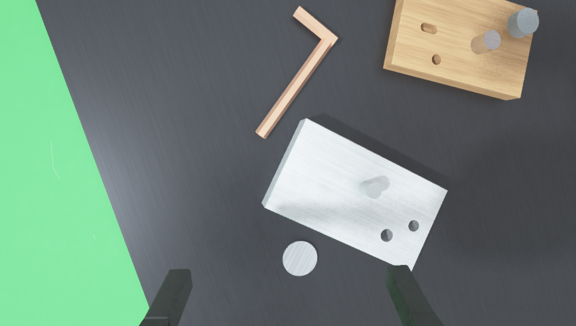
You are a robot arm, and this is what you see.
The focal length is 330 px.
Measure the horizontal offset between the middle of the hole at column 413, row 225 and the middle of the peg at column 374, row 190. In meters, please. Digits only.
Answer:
0.042
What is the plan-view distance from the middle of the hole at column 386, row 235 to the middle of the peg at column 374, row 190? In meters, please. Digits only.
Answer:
0.034
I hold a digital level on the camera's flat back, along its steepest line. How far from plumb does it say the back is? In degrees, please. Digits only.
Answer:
80
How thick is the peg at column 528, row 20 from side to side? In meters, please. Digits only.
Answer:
0.017
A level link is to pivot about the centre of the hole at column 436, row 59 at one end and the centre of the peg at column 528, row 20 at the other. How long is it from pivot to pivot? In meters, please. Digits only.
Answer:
0.068
